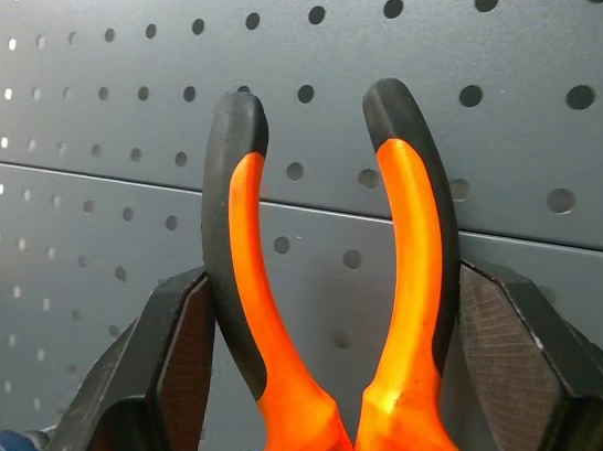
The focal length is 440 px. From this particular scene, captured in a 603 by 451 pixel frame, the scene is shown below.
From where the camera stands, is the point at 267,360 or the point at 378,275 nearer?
the point at 267,360

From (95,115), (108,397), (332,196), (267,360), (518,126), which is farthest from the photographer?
(95,115)

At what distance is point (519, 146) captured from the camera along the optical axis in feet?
0.368

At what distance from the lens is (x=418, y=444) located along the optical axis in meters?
0.080

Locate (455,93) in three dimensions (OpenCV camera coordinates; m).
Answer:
(0.042, -0.036, 0.120)

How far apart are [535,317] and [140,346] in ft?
0.208

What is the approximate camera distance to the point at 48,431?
19.1cm

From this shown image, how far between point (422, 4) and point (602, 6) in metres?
0.043

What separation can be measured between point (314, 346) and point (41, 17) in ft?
0.663

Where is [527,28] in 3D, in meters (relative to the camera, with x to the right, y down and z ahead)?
(0.058, -0.050, 0.112)

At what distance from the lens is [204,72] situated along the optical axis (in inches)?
6.24

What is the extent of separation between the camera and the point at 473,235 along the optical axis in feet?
0.383

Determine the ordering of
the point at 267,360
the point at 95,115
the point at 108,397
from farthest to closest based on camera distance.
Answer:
the point at 95,115, the point at 267,360, the point at 108,397

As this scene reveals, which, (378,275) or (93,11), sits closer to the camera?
(378,275)

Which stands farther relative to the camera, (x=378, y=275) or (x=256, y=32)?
(x=256, y=32)

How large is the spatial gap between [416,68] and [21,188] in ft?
0.632

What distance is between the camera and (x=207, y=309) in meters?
0.084

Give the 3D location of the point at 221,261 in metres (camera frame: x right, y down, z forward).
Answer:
(-0.016, 0.007, 0.084)

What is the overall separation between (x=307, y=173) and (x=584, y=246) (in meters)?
0.077

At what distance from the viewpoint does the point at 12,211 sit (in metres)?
0.213

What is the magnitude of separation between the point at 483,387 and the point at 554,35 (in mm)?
88

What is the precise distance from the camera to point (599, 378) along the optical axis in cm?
6.2

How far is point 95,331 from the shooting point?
17.9 centimetres
